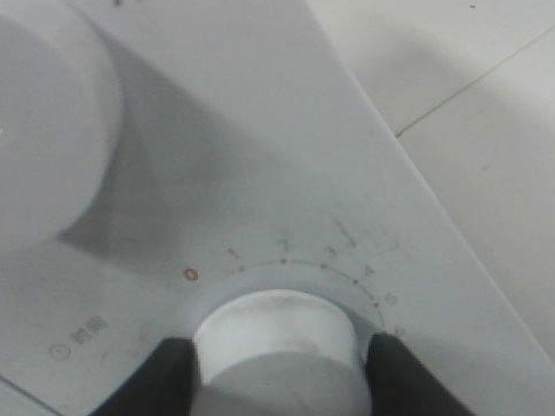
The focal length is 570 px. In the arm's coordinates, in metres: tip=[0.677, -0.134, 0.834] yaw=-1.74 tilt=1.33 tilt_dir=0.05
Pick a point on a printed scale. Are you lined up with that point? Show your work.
Printed scale: pixel (287, 253)
Spot straight below the gripper: (276, 378)
Gap right in the picture ≈ 0.019 m
Gap up in the picture ≈ 0.010 m
Picture right, in the arm's axes = (cos(yaw), sin(yaw)) = (cos(-1.74), sin(-1.74)) = (-0.168, -0.986)
Picture up, in the arm's axes = (-sin(yaw), cos(yaw)) = (0.986, -0.168)
Move = gap right · picture right + gap up · picture up = 0.019 · (-0.168, -0.986) + 0.010 · (0.986, -0.168) = (0.007, -0.020) m
New position = tip + move = (0.677, -0.134) + (0.007, -0.020) = (0.684, -0.154) m
Length of the move = √(0.007² + (-0.020)²) = 0.021 m
Lined up (within 0.02 m)? 0.021 ≥ 0.02, so no
